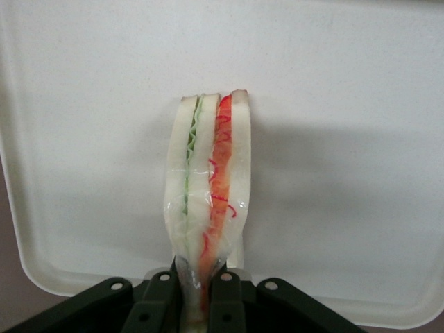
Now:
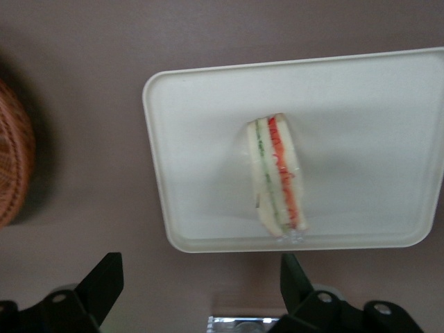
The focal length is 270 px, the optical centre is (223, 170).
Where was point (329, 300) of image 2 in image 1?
on the gripper
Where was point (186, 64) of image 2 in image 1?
out of view
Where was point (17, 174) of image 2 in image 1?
out of view
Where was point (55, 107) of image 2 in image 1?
out of view
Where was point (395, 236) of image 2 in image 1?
[388, 307]
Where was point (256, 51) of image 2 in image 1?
out of view
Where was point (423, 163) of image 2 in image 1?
out of view
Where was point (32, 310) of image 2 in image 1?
on the gripper
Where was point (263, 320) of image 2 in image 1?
out of view
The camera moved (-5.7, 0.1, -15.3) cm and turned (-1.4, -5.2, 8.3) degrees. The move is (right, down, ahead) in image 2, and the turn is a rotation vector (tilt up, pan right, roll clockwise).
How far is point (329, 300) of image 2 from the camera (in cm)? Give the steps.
Match in image 1: it moves with the camera, so can't triangulate
Depth ≈ 10.1 cm
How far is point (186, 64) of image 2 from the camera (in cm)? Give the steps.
Match in image 1: out of view, so can't triangulate
Depth ≈ 32.9 cm
